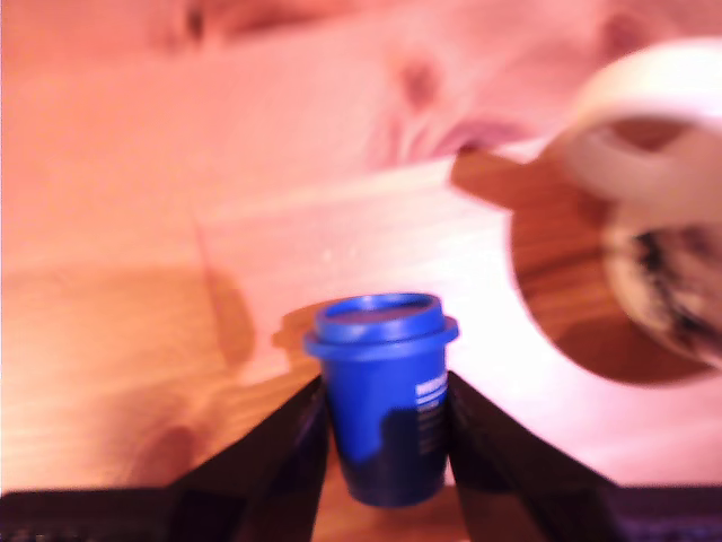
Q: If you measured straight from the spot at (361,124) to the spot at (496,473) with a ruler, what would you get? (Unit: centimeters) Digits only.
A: 14.0
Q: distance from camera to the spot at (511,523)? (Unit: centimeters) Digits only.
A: 7.9
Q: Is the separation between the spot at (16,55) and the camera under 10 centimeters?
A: No
